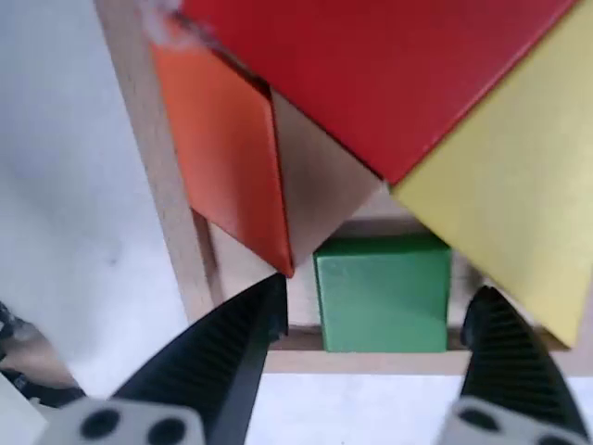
If you stretched a string from the spot at 373,23 straight to the green square near 382,292, how long would it be?
A. 253 millimeters
B. 168 millimeters
C. 111 millimeters
D. 74 millimeters
-> D.
Does the orange parallelogram near 227,158 sit beyond the 210 millimeters mark from the camera?
A. Yes
B. No
-> B.
Guess how far the spot at 222,389 is from the lens.
A. 84 millimeters
B. 45 millimeters
-> A.
Which object has the greater depth, the large red triangle near 389,75 or the green square near 382,292?
A. the large red triangle
B. the green square
-> B.
